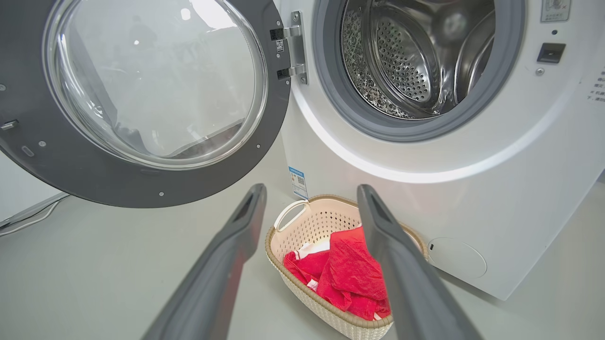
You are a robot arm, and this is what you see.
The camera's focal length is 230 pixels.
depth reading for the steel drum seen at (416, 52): 66.3 cm
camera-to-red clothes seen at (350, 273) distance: 44.7 cm
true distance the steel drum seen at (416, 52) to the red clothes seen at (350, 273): 64.0 cm
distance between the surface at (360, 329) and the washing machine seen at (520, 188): 32.7 cm
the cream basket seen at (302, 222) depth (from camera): 56.2 cm
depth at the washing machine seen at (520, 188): 32.6 cm
